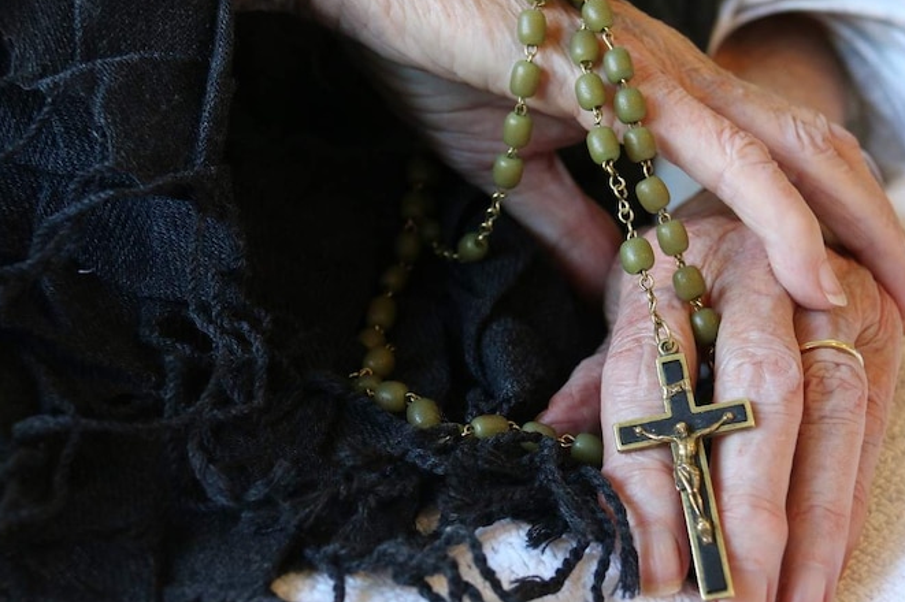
For my lab report, what is the width of the gold corpus figure @ [689, 468], in centimetres? Return JSON. Answer: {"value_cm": 1.7}
Please work out how wide the black crucifix @ [692, 463] is. I need it in centimetres. Return JSON. Answer: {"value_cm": 3.0}
Can u tell how long the black crucifix @ [692, 463] is
I need it in centimetres. Return JSON. Answer: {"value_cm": 5.3}
In the real world, how long is the gold corpus figure @ [689, 468], in centimetres? Return JSON. Answer: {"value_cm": 2.7}
How far from the camera would you say the black crucifix @ [692, 463] is, in centimetres? Return JSON. Answer: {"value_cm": 34.1}
What's the z-distance of the rosary @ [635, 259] from the camera, in centimetres? Return JSON. Answer: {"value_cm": 37.9}
